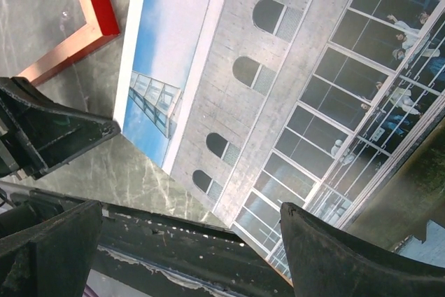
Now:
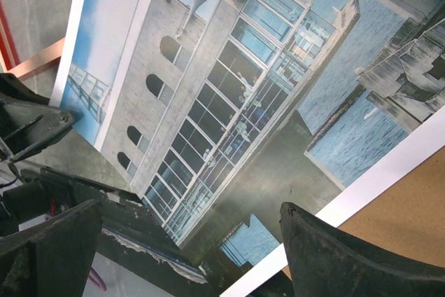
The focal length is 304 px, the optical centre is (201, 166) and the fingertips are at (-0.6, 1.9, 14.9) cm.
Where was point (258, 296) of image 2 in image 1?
[251, 296]
